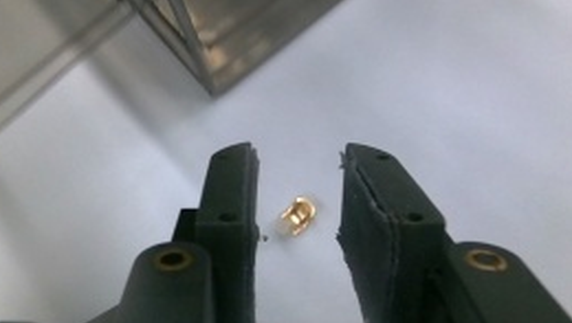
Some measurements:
How far away from the viewer does point x=258, y=115 sit?
Answer:
The camera is 7.5 inches from point x=258, y=115.
At what distance from the camera does point x=53, y=258 appear?
Answer:
7.1 inches, roughly.
How far does the camera sit from point x=56, y=291?
Answer:
The camera is 7.0 inches from point x=56, y=291.
what depth is point x=293, y=212 at
Answer:
Point x=293, y=212 sits about 7.0 inches away.
how far away is point x=559, y=152 from the camera in this shot
Answer:
I'd say 7.0 inches.
How far does the camera sit from point x=73, y=84?
Answer:
Roughly 7.9 inches.
At what distance from the camera does point x=526, y=29 appear?
Answer:
Close to 7.6 inches.
